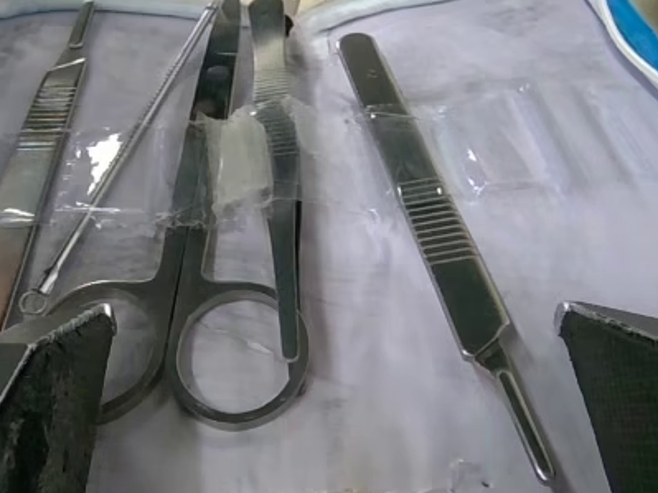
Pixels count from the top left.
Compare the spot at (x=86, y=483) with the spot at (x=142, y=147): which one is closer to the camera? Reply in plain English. Looks like the spot at (x=86, y=483).
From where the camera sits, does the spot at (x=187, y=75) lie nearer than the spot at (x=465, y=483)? nope
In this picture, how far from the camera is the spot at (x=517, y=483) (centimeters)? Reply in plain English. I'd say 8.2 cm.
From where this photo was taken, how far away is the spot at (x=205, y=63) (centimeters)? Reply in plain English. Approximately 14.5 cm.
